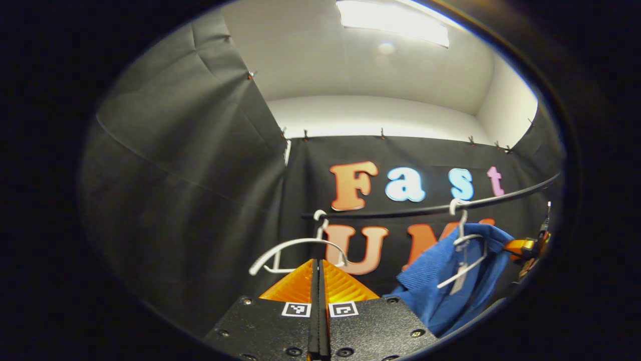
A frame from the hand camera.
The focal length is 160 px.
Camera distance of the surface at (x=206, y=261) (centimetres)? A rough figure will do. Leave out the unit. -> 37
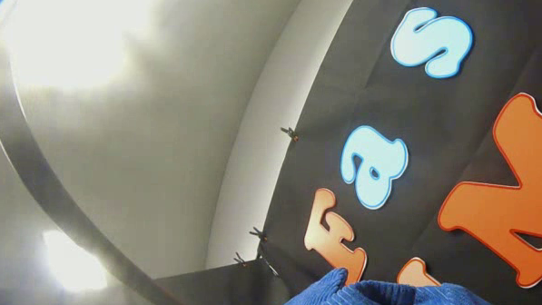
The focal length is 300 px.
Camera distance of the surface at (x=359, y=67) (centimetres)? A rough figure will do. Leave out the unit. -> 93
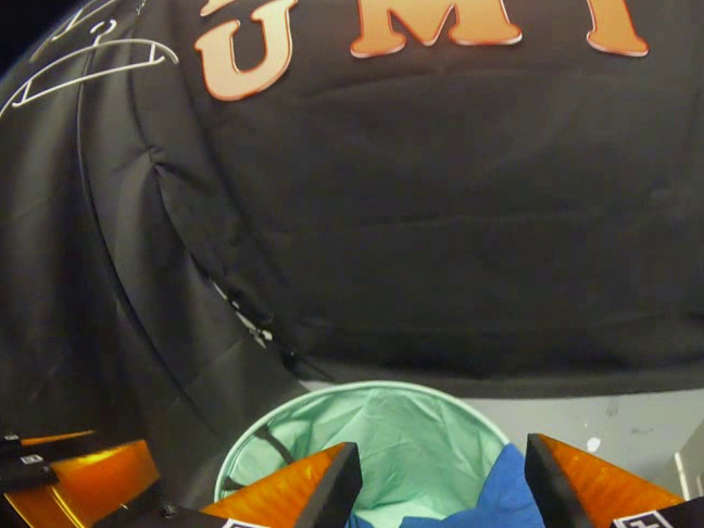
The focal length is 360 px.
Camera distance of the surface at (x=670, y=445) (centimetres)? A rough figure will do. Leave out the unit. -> 61
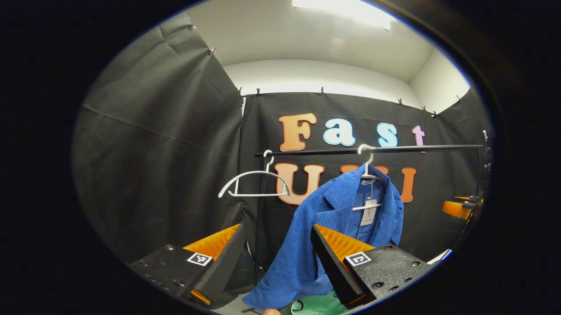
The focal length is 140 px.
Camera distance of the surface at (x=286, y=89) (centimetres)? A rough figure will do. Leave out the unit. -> 119
